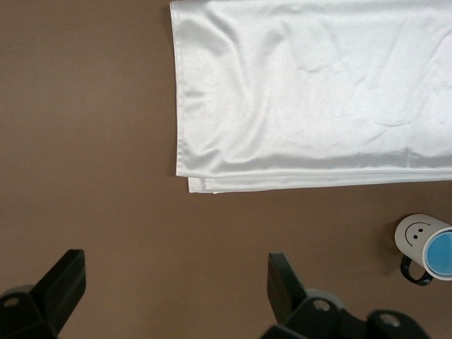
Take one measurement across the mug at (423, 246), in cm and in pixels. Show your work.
True size ≈ 12.5 cm
Edges: (423, 214), (423, 285)
Size in pixels = 285 - 214 = 71 px
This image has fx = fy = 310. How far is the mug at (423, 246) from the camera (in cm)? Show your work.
Distance = focal length × true size / size in pixels = 310 × 12.5 / 71 = 54.6 cm
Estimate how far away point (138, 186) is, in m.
0.595
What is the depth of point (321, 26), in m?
0.557
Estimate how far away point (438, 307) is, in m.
0.622
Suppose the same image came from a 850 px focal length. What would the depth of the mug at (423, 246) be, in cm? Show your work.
Distance = focal length × true size / size in pixels = 850 × 12.5 / 71 = 149.6 cm
